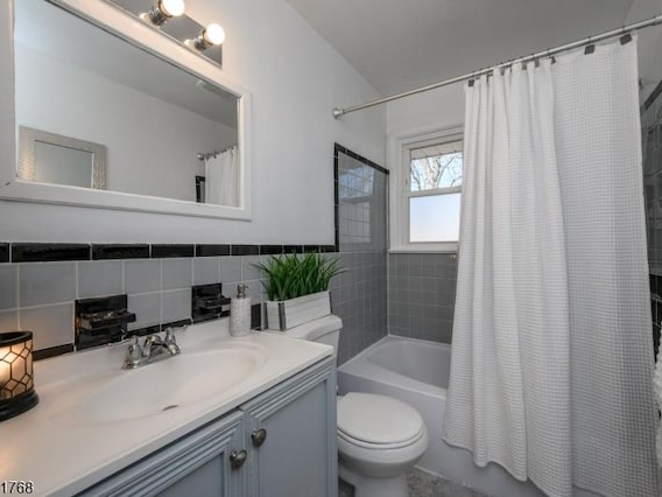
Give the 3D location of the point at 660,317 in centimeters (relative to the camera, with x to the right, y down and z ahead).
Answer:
(140, 29, 118)

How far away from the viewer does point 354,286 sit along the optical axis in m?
2.04

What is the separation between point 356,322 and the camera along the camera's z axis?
6.73 feet

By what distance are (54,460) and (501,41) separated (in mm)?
2575

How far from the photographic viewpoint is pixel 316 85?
1760 mm

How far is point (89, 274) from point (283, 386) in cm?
65

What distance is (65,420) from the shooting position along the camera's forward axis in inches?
25.4

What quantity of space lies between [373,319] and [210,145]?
1660 mm

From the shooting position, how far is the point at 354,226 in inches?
81.7

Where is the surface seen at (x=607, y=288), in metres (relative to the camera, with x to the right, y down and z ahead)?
(1.13, 0.16, 1.15)

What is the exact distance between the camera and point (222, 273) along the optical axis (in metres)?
1.21

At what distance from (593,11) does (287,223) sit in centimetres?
200

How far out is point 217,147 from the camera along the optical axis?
1.23 m

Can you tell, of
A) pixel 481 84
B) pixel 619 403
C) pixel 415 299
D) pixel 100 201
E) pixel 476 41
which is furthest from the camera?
pixel 415 299

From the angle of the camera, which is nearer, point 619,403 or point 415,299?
point 619,403

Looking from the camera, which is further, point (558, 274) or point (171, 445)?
point (558, 274)

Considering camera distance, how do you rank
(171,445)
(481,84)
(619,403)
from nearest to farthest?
(171,445) → (619,403) → (481,84)

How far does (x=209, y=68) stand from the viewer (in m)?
1.19

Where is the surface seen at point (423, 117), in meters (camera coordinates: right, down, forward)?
(0.77, -1.07, 2.38)

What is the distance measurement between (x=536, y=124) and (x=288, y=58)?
4.14 ft

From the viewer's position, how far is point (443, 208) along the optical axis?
2392 millimetres

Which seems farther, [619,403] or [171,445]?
[619,403]

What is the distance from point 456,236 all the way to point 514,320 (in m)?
1.17
